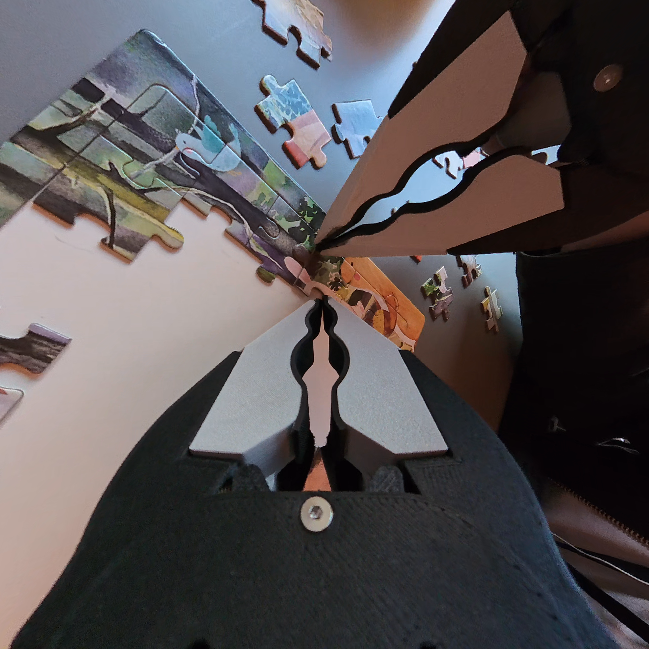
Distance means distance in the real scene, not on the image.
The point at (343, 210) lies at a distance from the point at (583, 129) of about 3.3 inches.
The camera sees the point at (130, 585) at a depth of 1.7 inches.
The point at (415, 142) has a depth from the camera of 4.0 inches.
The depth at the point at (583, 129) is 3.4 inches.
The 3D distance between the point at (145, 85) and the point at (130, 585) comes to 6.1 inches.
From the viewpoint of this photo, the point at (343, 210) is 4.9 inches away.
